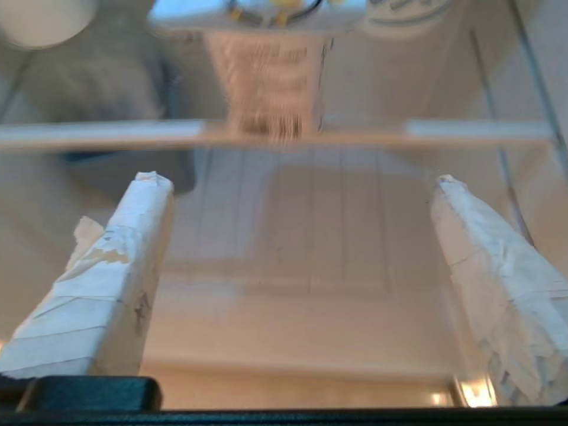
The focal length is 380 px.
Input: Say whether pixel (x=358, y=399) is located less than 20 cm from the camera that shot this. (Y/N)
Output: N
Input: From where the camera is, is pixel (x=374, y=350) the more distant one compared to the cup at pixel (x=269, y=76)? (Y/N)
Output: Y
Input: Which of these two is further from the camera: pixel (x=297, y=260), pixel (x=91, y=138)?
Output: pixel (x=297, y=260)
Input: How far back from the lens is pixel (x=189, y=209)? I need it in cm. Number only.
Output: 32.9
Input: At what distance from the camera does pixel (x=342, y=187) appear? I need it in cm. Number only.
Output: 32.6
Input: At what distance from the camera does pixel (x=300, y=287) appear? I need it in cm. Number only.
Output: 29.2
Input: What's the straight distance from the cup at pixel (x=269, y=76) over to pixel (x=297, y=260)? I need it in cm. Number only.
Output: 18.1
Input: how far pixel (x=342, y=187) from pixel (x=300, y=287)
I need it in cm. Number only.
Output: 9.2
